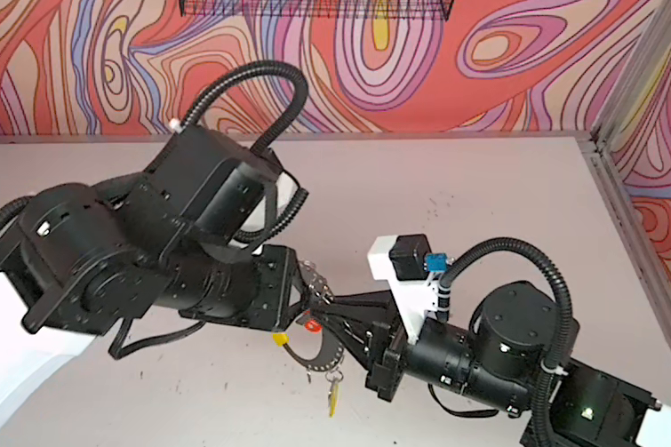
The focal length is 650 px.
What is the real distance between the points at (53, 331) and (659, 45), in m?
1.131
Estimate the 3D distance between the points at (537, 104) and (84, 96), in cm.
85.8
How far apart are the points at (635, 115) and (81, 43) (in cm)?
100.9
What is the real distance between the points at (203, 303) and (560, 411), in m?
0.306
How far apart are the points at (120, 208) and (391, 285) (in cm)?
24.7
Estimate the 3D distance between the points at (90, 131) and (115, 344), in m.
0.887
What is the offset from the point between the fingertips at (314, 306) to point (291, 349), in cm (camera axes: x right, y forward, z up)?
-2.0, 5.0, -5.4
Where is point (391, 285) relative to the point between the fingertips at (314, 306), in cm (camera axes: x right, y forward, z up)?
6.0, -8.6, 3.1
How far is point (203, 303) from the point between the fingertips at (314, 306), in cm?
19.5
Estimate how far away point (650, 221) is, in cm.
115.2
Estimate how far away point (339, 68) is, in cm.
118.1
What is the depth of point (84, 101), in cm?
121.4
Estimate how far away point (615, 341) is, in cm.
97.6
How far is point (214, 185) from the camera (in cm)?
41.3
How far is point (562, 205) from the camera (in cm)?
114.3
